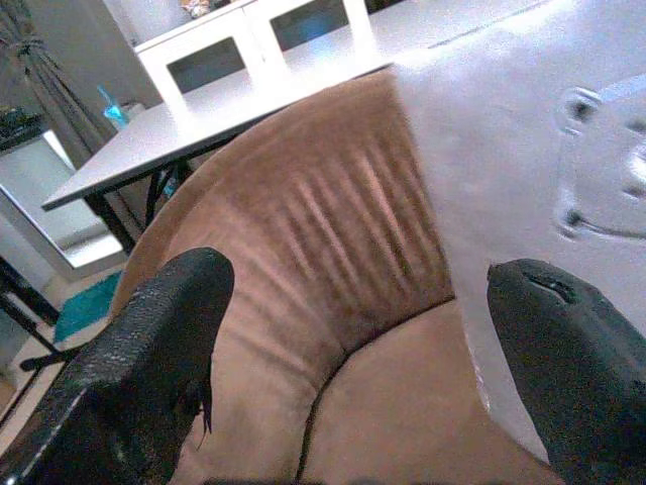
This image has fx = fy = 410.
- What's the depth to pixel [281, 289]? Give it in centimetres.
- ~59.3 cm
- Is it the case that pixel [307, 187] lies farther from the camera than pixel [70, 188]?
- no
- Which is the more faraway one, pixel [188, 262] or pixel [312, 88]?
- pixel [312, 88]
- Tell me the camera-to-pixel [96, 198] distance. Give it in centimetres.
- ~82.5 cm
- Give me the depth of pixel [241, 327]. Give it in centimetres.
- ~53.6 cm
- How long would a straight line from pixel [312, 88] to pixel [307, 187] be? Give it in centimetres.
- ~24.0 cm
